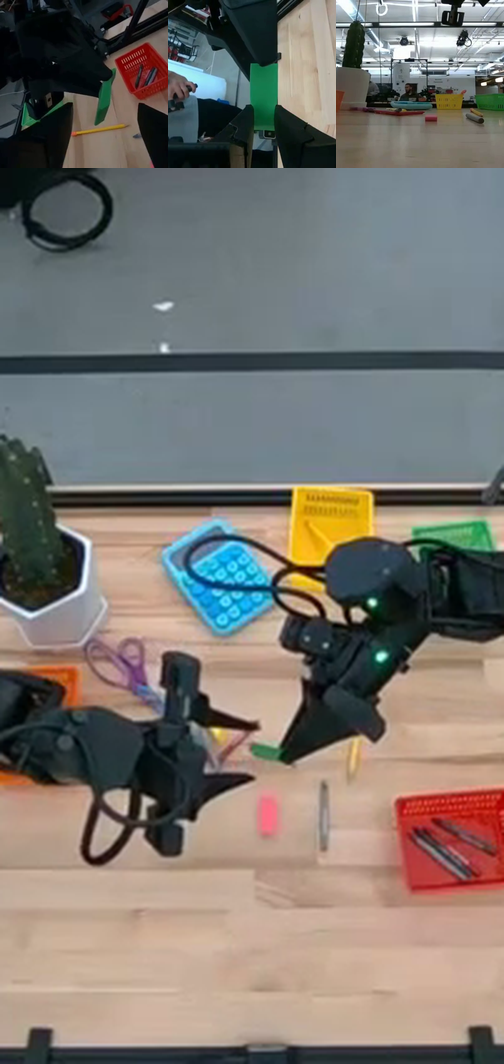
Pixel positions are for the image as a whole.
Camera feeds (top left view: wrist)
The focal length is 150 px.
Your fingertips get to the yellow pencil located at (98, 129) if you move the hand 0.0 cm to the left, 20.0 cm down and 25.3 cm forward.
